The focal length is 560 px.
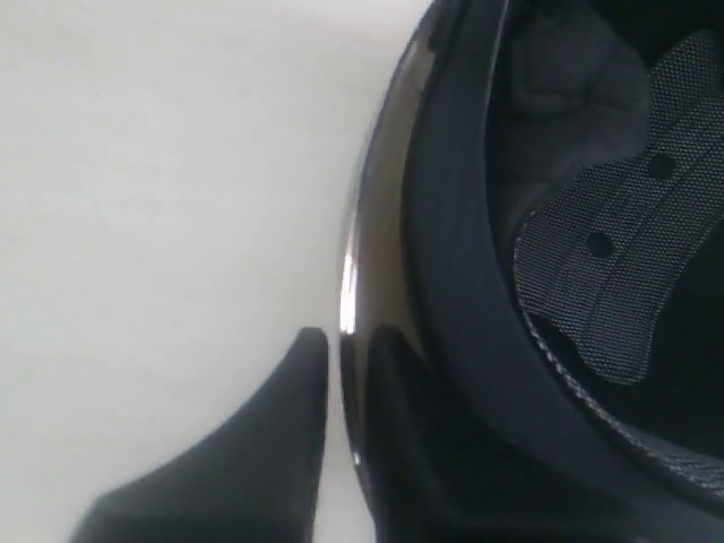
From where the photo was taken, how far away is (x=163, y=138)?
0.262 meters

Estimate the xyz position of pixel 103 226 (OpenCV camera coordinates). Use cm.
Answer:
(-11.0, -0.8, 24.0)

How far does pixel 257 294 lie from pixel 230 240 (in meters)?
0.028

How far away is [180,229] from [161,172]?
0.096 ft

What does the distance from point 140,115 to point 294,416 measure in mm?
222

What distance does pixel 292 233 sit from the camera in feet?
0.860

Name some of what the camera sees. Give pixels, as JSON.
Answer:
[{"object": "helmet", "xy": [474, 282]}]

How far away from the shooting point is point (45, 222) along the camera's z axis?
9.25 inches

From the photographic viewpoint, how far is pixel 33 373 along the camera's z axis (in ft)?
0.702

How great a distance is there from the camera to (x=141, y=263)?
0.785ft

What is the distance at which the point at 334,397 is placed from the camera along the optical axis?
9.38 inches

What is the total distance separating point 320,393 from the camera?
0.304 ft

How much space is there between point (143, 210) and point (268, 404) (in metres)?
0.186

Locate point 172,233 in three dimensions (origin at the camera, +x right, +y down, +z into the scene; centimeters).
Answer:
(-8.3, -0.6, 24.7)

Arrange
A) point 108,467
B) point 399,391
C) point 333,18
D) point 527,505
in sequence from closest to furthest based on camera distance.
point 527,505 < point 399,391 < point 108,467 < point 333,18

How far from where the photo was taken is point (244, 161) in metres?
0.269

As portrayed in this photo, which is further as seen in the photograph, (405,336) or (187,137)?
(187,137)

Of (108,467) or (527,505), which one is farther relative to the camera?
(108,467)
